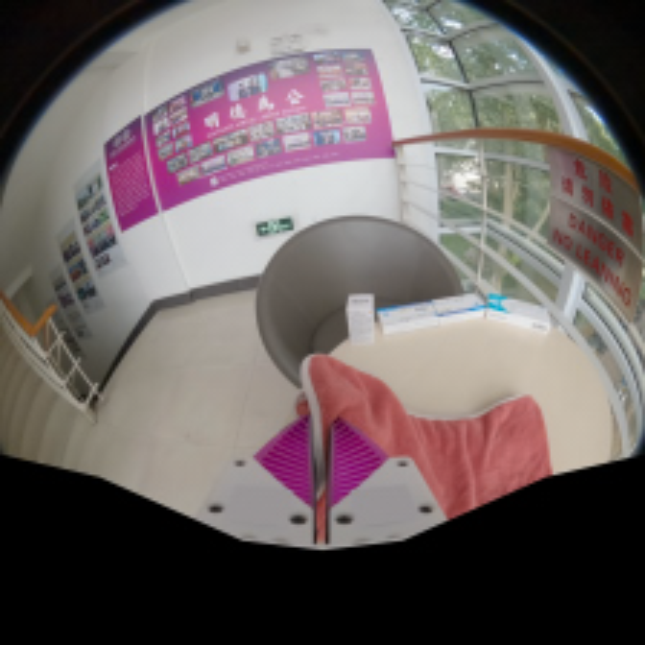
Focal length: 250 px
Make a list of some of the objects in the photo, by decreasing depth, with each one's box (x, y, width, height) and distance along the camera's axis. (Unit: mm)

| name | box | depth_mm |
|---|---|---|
| green exit sign | [256, 216, 38, 20] | 2117 |
| gray chair | [256, 216, 208, 170] | 990 |
| white box | [377, 302, 61, 32] | 443 |
| white box | [432, 294, 55, 31] | 440 |
| white box | [346, 294, 28, 52] | 407 |
| white box | [487, 294, 66, 40] | 363 |

